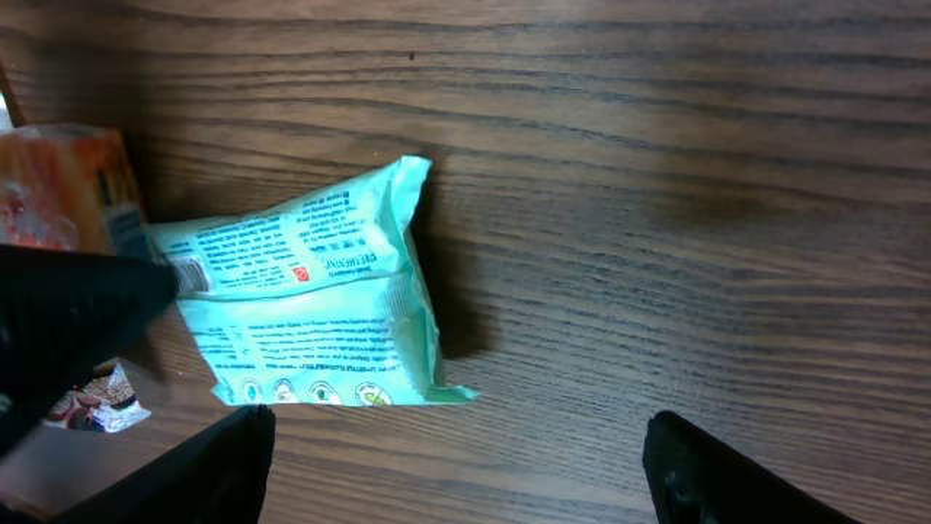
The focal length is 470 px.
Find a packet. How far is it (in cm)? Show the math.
Pixel: (306, 307)
Opposite edges: (289, 201), (330, 404)
Size in pixels = √((330 - 289)² + (404 - 201)²) = 207 px
Real size ≈ 6.7 cm
Distance from the camera = focal length × real size / size in pixels = 470 × 6.7 / 207 = 15.2 cm
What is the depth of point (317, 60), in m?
0.141
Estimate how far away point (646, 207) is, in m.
0.125
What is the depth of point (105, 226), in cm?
16.8
